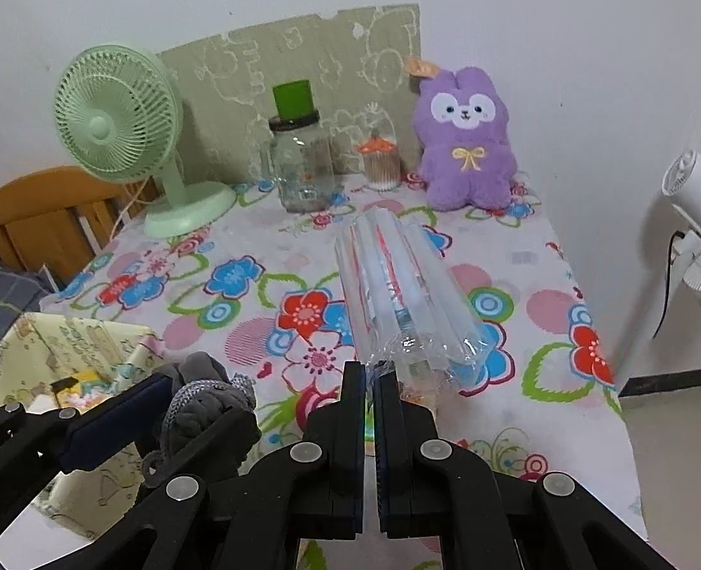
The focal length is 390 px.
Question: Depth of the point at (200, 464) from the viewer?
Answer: 102 mm

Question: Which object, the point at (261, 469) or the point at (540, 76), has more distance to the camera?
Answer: the point at (540, 76)

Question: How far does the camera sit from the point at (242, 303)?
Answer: 419 mm

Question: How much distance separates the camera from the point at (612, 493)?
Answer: 195 mm

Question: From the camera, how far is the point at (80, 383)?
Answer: 269 mm

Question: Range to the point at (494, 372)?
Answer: 299 mm

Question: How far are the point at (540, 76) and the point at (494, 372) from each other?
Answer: 481 mm

